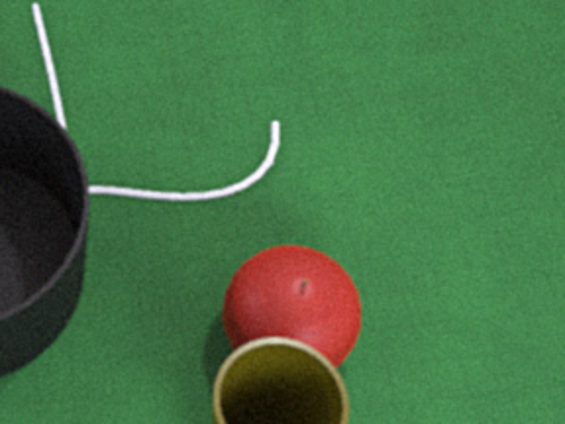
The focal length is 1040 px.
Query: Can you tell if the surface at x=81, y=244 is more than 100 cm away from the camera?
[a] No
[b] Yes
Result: a
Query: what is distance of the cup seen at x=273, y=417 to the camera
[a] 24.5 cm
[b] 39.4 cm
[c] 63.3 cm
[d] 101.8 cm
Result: c
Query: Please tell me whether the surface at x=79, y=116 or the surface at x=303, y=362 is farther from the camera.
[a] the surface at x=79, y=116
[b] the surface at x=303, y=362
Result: a
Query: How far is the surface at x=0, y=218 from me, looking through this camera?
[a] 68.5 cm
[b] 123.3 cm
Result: a
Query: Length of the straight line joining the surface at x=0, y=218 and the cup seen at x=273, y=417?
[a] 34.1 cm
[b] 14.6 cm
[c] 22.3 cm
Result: c
